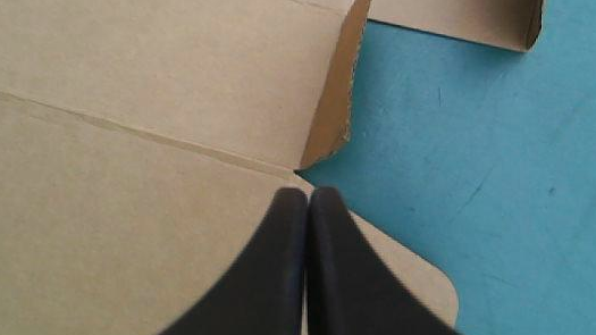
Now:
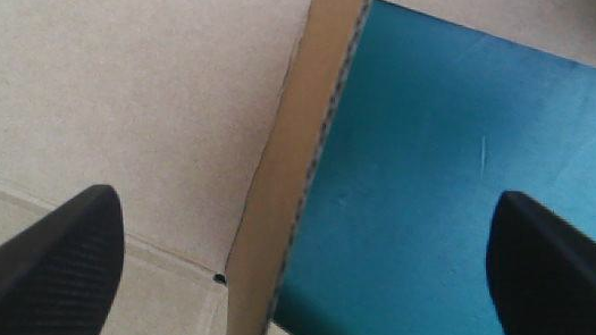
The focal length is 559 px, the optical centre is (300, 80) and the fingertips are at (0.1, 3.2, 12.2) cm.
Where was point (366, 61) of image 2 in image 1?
[370, 53]
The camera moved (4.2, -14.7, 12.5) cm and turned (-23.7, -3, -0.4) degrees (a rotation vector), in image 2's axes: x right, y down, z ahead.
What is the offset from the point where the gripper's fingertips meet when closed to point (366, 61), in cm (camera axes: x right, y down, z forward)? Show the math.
Match in image 1: (370, 53)
Lens distortion: small
Corrected for the turn = (370, 53) rotated by (23.7, 3, 0.4) degrees = (411, -199)
Disparity in y = -199 - 61 = -260 px
Pixels from centre = -199 - 80 = -279 px
Depth = (focal length × move down - pixels from centre × move ahead) / disparity = (559 × (-14.7) - (-279) × 12.5) / (-260) = (-8217.3 - (-3487.5)) / (-260) = -4729.8 / (-260) = 18.2 cm
Right of the camera = (x - centre x) × depth / focal length = (366 - 300) × 18.2 / 559 = 2.1 cm
Down from the camera = (y - centre y) × depth / focal length = (61 - 80) × 18.2 / 559 = -0.6 cm
From the fingertips = (right, down, depth) - fingertips = (2.1, -0.6, 18.2) - (0.1, 3.2, 12.2) = (2.0, -3.8, 6.0) cm
Between the fingers? no
